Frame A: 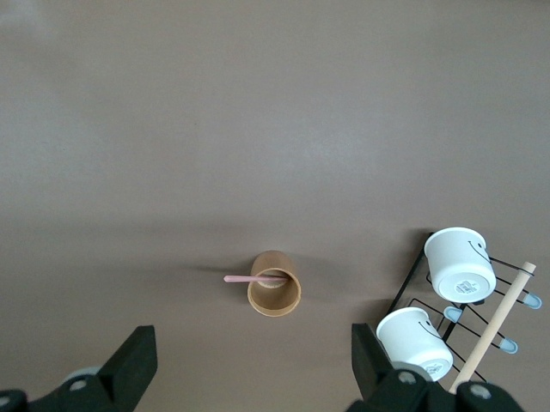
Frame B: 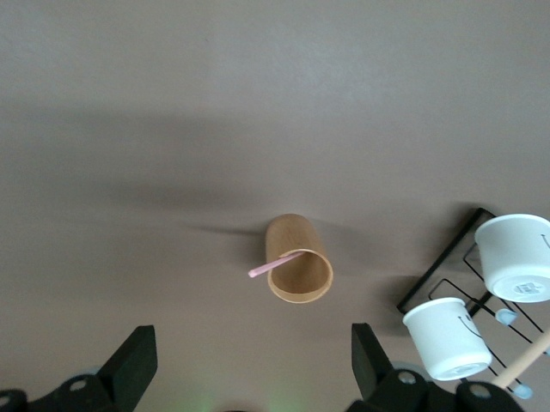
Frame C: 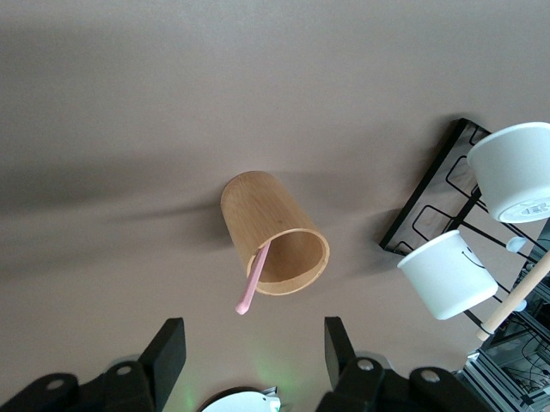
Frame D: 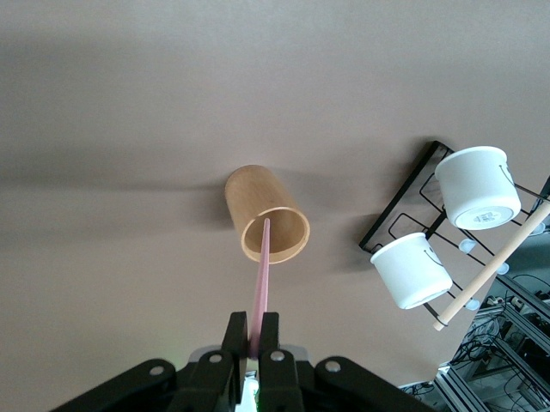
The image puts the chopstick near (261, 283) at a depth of 19cm.
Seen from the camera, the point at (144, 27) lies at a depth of 35cm.
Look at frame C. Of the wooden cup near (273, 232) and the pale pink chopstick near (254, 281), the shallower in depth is the pale pink chopstick.
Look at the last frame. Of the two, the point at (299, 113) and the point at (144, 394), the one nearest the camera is the point at (144, 394).
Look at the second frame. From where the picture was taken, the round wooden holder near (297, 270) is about 49cm away.
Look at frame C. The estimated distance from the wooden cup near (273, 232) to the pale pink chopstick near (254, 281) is 7cm.
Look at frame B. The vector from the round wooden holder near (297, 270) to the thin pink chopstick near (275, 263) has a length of 10cm.
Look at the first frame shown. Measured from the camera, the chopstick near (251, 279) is 49cm away.
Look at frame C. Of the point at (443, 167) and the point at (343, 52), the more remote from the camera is the point at (443, 167).
